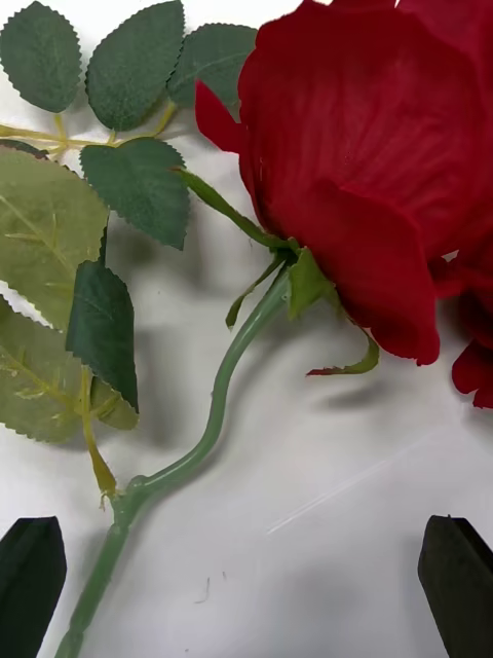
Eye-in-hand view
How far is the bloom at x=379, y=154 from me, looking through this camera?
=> The bloom at x=379, y=154 appears at a camera distance of 0.086 metres.
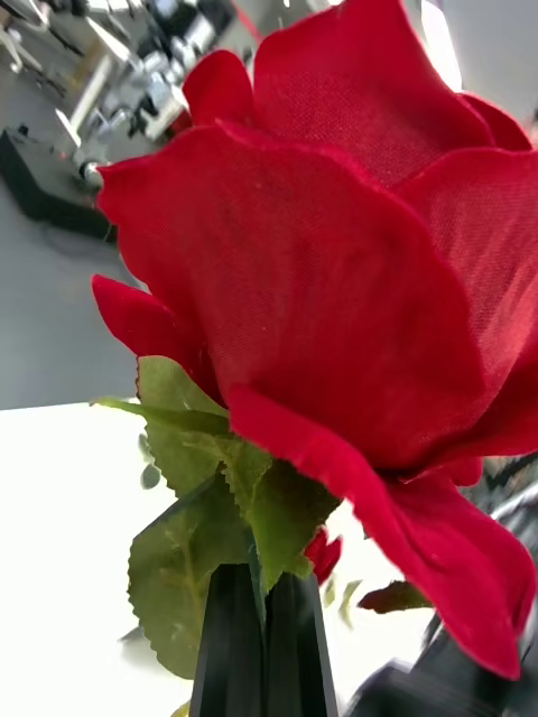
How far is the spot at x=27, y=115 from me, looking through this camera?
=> The spot at x=27, y=115 appears at a camera distance of 3.047 metres.
